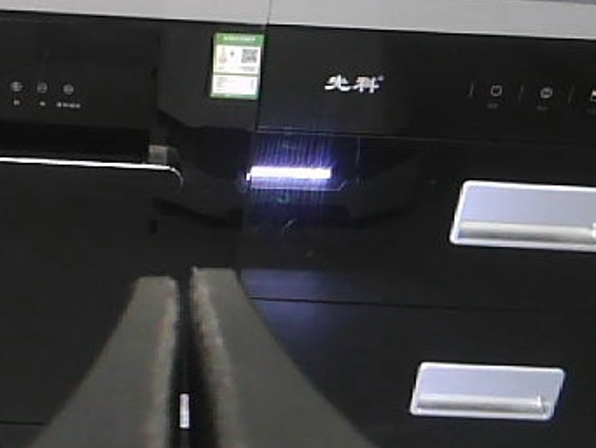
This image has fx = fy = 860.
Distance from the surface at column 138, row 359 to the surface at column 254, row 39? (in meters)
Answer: Approximately 0.705 meters.
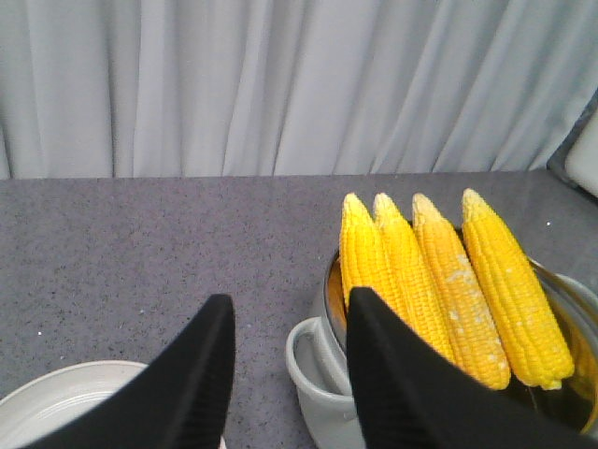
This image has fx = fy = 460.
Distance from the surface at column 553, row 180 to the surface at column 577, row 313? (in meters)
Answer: Approximately 0.598 meters.
